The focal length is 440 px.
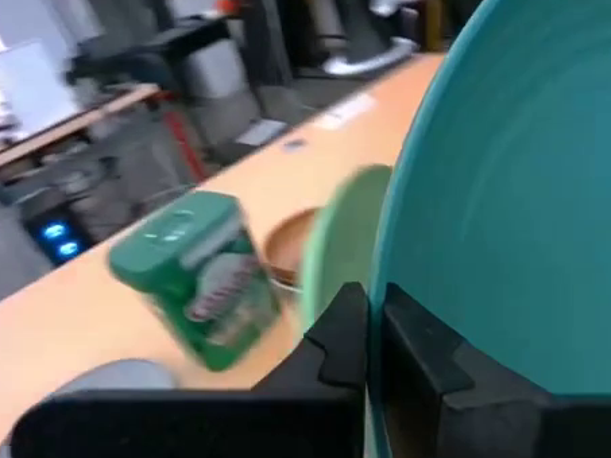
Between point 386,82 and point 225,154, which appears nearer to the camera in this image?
point 386,82

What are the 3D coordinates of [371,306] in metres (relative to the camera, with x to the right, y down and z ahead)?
(0.014, 0.016, 0.092)

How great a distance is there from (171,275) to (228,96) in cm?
412.2

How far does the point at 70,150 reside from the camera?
10.083 ft

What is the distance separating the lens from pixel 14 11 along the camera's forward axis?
3.10 metres

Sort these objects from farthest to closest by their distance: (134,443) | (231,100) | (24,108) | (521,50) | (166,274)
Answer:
(231,100), (24,108), (166,274), (521,50), (134,443)

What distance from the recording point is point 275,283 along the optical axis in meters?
0.66

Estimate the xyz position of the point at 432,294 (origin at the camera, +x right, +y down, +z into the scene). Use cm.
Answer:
(3.6, 1.9, 12.4)

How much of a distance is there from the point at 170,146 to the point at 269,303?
2.86 meters

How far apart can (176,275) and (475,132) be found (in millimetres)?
440

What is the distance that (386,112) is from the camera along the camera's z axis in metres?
1.18

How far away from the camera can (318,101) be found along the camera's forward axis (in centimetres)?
358.6

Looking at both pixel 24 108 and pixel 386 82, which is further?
pixel 24 108

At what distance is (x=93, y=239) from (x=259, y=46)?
77.69 inches

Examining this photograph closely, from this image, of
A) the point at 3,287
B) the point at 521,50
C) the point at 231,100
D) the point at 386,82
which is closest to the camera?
the point at 521,50

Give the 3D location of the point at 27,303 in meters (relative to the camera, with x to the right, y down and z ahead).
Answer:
(-0.604, 0.163, 0.958)

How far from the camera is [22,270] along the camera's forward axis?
3.18 meters

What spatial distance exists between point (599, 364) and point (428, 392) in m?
0.12

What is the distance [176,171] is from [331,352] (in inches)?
131.49

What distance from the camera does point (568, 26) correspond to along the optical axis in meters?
0.12

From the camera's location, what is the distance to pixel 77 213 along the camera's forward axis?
103.76 inches

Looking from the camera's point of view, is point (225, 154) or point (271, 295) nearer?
point (271, 295)

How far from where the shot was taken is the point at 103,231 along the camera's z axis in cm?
293.3
